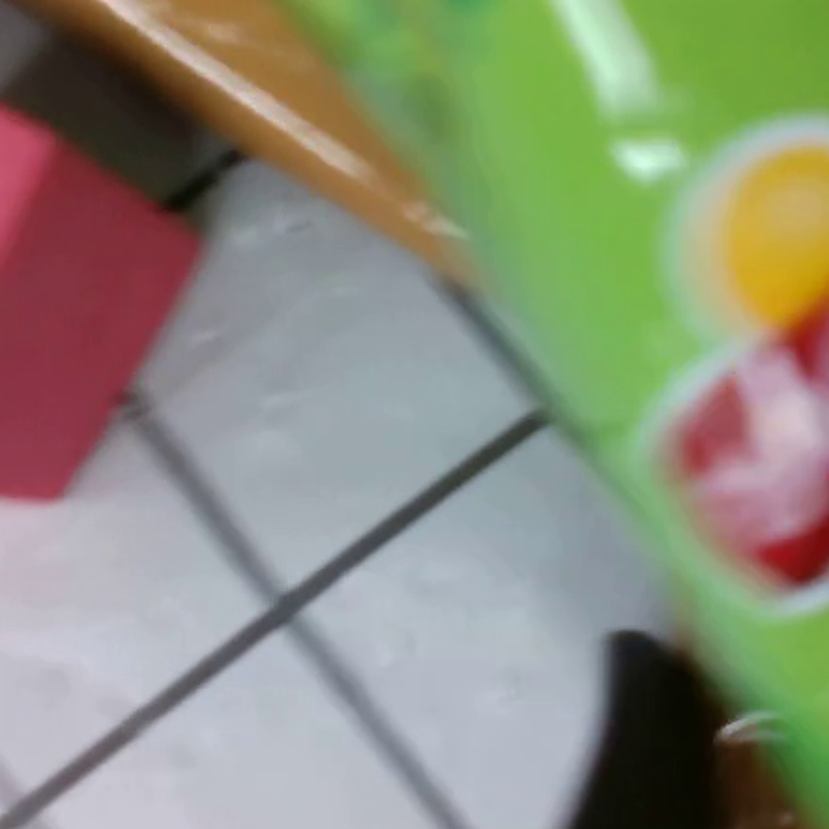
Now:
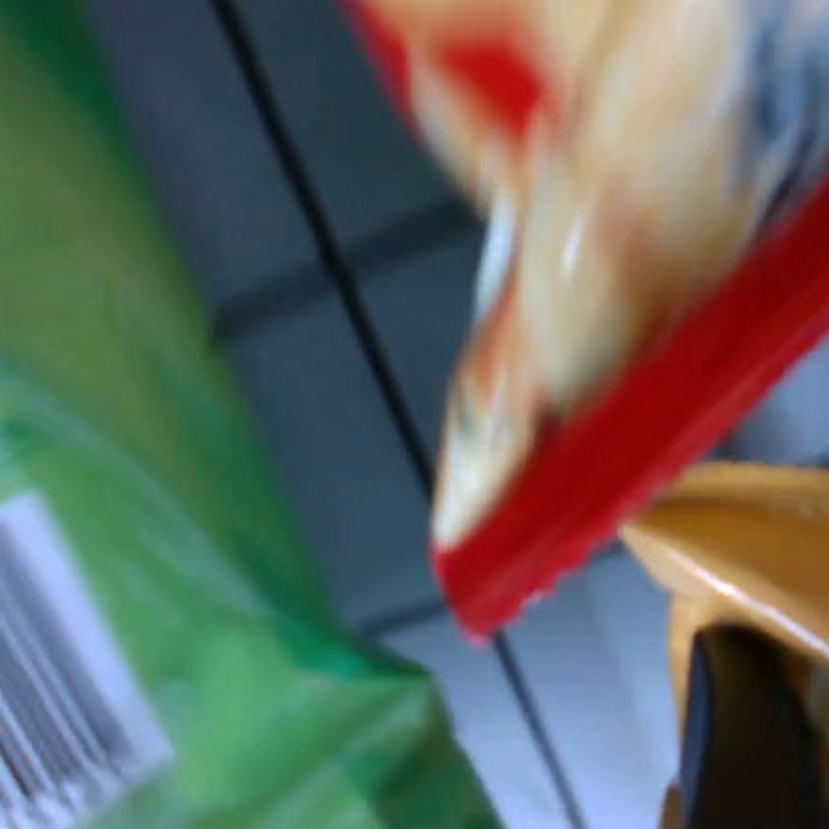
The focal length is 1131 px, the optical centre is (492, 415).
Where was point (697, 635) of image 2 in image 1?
on the gripper
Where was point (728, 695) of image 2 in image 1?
on the gripper
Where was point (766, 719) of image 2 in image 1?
on the gripper
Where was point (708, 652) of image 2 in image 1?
on the gripper
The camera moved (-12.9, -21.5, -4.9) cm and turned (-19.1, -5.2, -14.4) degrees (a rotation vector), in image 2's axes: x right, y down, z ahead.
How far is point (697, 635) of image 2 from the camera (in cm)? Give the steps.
Match in image 1: it moves with the camera, so can't triangulate
Depth: about 11.4 cm
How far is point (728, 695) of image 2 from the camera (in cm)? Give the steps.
Match in image 1: it moves with the camera, so can't triangulate
Depth: about 9.9 cm
